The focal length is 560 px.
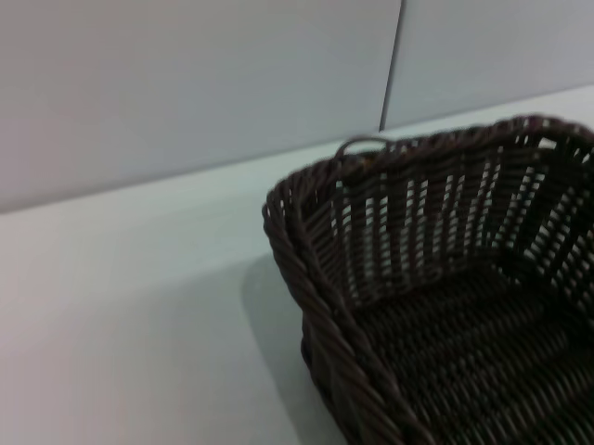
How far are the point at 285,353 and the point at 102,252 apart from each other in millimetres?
196

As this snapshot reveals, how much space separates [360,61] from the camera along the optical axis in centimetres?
56.6

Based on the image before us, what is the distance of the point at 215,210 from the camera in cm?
55.6

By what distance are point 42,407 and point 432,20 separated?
1.589 feet

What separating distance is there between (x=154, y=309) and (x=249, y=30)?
25.4 cm

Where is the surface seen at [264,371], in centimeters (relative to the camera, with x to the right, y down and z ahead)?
(-2.0, 11.1, 42.8)

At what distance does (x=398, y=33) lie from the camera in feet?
1.84

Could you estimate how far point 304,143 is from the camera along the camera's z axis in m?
0.61

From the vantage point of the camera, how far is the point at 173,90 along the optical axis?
511 millimetres

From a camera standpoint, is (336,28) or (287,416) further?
(336,28)

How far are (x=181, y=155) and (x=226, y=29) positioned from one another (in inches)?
5.36

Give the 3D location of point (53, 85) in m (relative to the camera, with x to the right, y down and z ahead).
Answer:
(-0.194, -0.114, 0.467)

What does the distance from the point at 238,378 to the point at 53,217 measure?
0.827 feet

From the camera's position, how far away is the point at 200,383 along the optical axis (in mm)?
420

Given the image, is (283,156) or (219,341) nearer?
(219,341)

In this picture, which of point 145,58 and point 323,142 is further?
point 323,142

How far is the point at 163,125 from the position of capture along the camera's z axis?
53.4cm

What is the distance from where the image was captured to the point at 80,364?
430mm

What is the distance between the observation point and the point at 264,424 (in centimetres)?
39.8

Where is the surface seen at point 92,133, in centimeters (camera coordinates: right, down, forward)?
(-17.8, -8.2, 51.2)

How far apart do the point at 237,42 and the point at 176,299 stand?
0.759 feet
